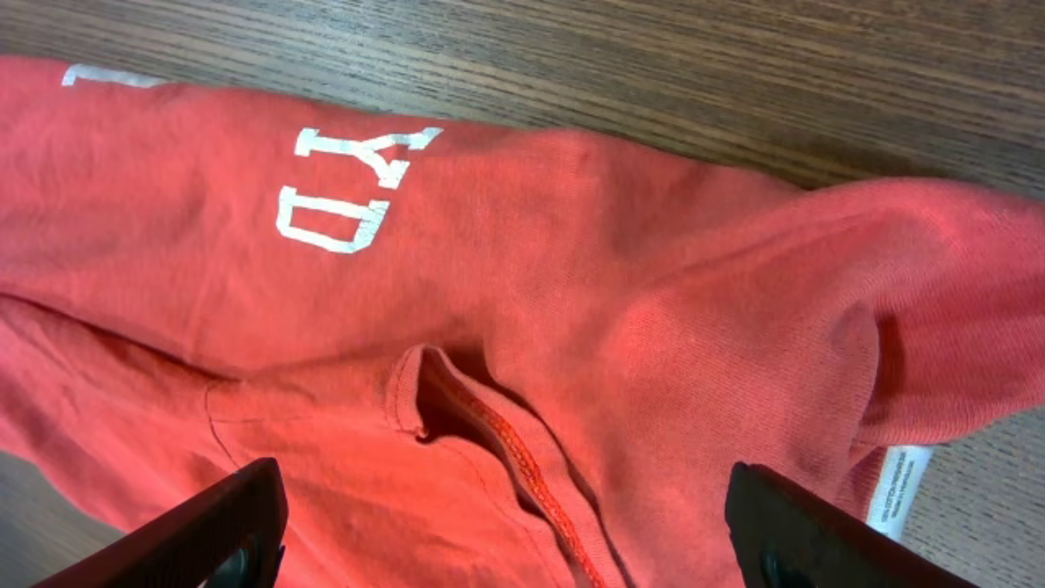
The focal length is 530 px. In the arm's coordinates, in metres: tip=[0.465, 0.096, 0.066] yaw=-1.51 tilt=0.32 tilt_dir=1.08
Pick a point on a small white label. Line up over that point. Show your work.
Small white label: pixel (897, 492)
Where the gripper would land: (569, 378)
Error right in the picture ≈ 0.088 m
Error up in the picture ≈ -0.031 m
Picture right, in the arm's axes = (cos(yaw), sin(yaw)) = (cos(-1.51), sin(-1.51)) = (0.061, -0.998)
Picture up, in the arm's axes = (-sin(yaw), cos(yaw)) = (0.998, 0.061)
Move = error right × picture right + error up × picture up = 0.088 × (0.061, -0.998) + (-0.031) × (0.998, 0.061) = (-0.026, -0.090) m
Goal = tip + move = (0.465, 0.096) + (-0.026, -0.090) = (0.439, 0.006) m
Length of the move = √((-0.026)² + (-0.090)²) = 0.094 m
Lined up to begin with (within 0.02 m)? 0.094 ≥ 0.02, so no
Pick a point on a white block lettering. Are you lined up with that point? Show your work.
White block lettering: pixel (337, 144)
Where the gripper would land: (569, 378)
Error right in the picture ≈ -0.076 m
Error up in the picture ≈ 0.061 m
Picture right, in the arm's axes = (cos(yaw), sin(yaw)) = (cos(-1.51), sin(-1.51)) = (0.061, -0.998)
Picture up, in the arm's axes = (-sin(yaw), cos(yaw)) = (0.998, 0.061)
Move = error right × picture right + error up × picture up = -0.076 × (0.061, -0.998) + 0.061 × (0.998, 0.061) = (0.056, 0.080) m
Goal = tip + move = (0.465, 0.096) + (0.056, 0.080) = (0.521, 0.176) m
Length of the move = √(0.056² + 0.080²) = 0.098 m
Lined up (within 0.02 m)? 0.098 ≥ 0.02, so no
